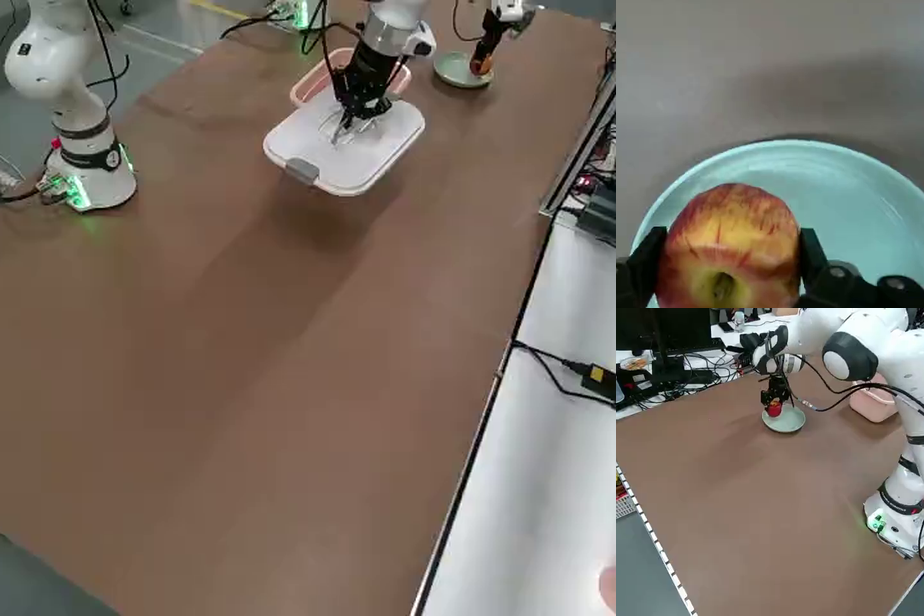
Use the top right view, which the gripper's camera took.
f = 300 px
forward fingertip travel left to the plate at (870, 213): 2.1 cm
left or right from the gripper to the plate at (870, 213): Right
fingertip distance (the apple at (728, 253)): 4.3 cm
